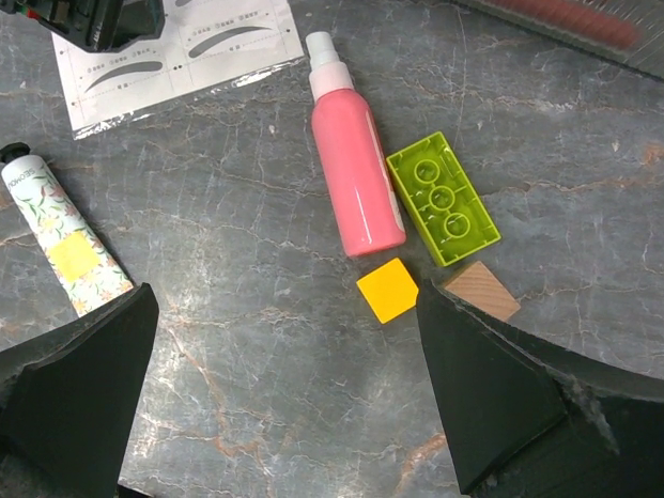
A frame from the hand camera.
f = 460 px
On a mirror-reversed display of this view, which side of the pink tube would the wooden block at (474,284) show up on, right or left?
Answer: left
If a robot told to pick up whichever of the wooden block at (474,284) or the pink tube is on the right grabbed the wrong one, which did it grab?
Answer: the pink tube
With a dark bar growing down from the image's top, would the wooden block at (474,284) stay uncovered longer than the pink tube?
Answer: yes
